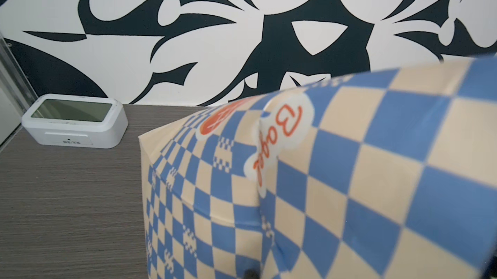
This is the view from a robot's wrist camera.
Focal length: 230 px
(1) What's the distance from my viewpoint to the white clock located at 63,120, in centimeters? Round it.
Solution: The depth is 38 centimeters.
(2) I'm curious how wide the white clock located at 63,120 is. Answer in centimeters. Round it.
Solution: Something like 8 centimeters.
